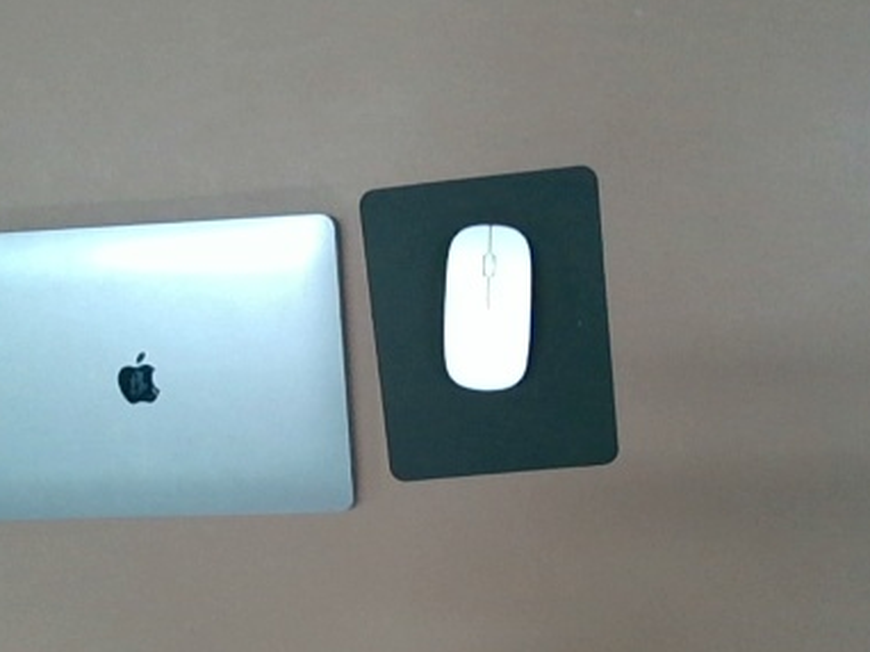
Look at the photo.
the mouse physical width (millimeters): 58
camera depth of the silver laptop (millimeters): 634
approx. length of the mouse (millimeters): 113
